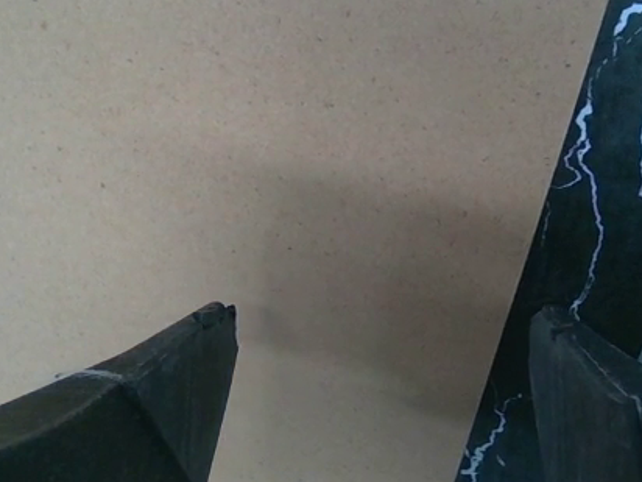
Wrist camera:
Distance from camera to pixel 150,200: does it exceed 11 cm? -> Yes
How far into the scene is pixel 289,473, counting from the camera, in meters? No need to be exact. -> Roughly 0.19 m
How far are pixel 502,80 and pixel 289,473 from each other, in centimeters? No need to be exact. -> Roughly 12 cm
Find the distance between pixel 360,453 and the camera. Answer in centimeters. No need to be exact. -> Roughly 18 cm
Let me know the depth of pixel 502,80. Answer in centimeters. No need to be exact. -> Roughly 13 cm
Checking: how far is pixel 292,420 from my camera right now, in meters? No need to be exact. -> Roughly 0.18 m
